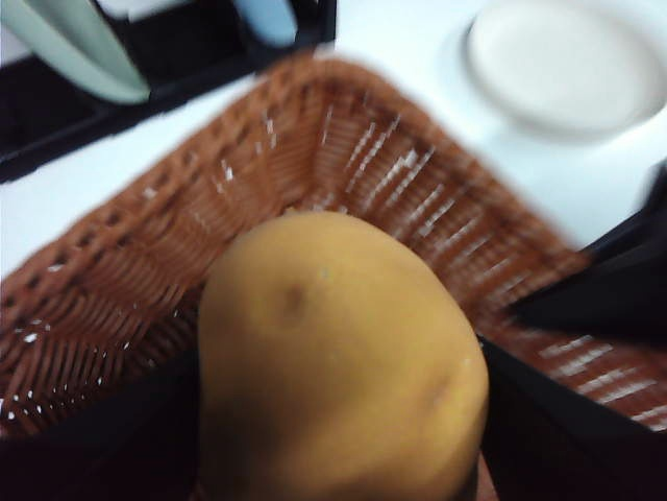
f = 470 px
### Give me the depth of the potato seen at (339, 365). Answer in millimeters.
Approx. 80 millimeters

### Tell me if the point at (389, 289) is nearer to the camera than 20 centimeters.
Yes

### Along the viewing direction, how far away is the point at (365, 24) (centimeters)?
Approx. 52.6 centimeters

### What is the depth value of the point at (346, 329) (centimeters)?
Approx. 8.3 centimeters

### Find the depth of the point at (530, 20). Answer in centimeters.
Approx. 53.3 centimeters

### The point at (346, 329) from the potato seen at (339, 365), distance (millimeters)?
Approx. 6 millimeters

